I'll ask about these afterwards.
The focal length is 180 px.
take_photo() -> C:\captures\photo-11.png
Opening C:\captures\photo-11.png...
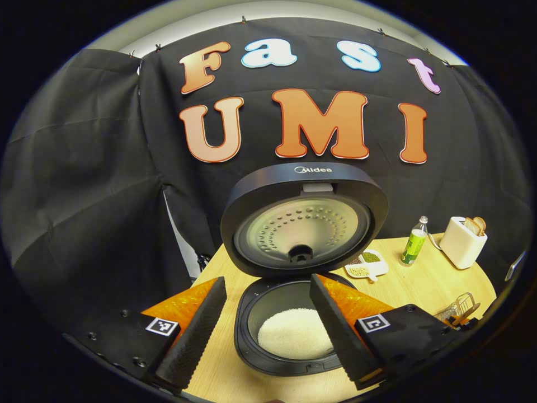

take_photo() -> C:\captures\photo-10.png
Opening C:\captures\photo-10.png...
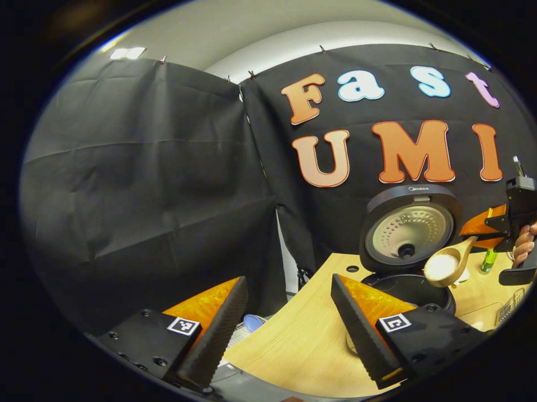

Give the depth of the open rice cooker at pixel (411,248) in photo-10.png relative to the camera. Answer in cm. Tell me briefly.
Approximately 28.9 cm.
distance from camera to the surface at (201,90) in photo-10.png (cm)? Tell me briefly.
Its depth is about 79.5 cm.
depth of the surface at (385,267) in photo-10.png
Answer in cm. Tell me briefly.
33.1 cm.
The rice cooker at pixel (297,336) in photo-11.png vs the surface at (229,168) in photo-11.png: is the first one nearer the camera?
Yes
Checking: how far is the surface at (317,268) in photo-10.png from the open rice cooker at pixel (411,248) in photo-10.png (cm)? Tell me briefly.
Roughly 97.1 cm.
